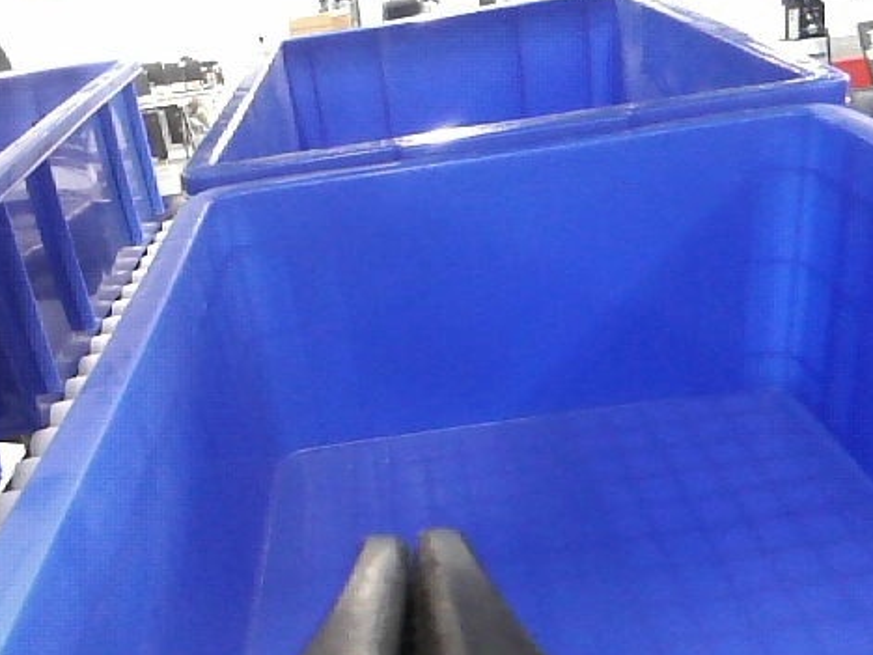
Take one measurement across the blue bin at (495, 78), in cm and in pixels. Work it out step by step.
True span ≈ 36.0 cm
Opposite edges: (218, 117), (753, 42)
Span in pixels = √((753 − 218)² + (117 − 42)²) = 540 px
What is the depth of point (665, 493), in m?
0.47
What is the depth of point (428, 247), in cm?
48.7
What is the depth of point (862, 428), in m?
0.45
